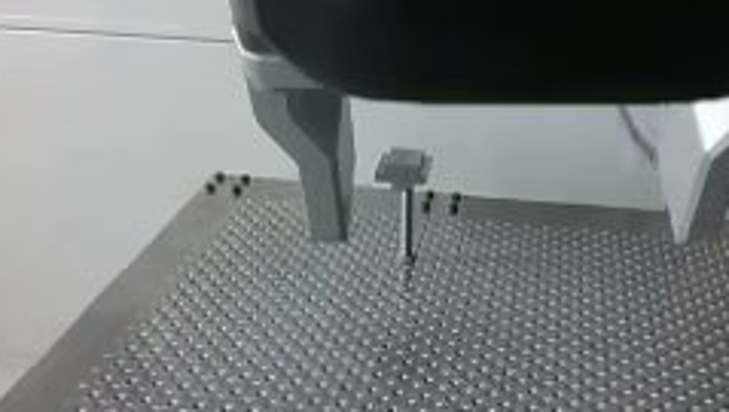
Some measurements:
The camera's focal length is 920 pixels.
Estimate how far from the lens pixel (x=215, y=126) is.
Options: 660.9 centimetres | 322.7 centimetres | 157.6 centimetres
157.6 centimetres
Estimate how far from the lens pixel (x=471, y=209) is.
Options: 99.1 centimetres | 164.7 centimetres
99.1 centimetres
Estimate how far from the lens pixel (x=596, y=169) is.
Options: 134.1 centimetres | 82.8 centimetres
134.1 centimetres
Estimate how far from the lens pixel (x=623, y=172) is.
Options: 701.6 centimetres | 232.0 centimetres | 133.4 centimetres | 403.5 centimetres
133.4 centimetres
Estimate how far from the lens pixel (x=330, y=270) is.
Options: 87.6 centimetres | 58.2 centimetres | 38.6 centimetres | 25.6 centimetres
87.6 centimetres
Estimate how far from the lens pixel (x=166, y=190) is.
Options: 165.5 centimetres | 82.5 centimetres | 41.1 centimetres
165.5 centimetres
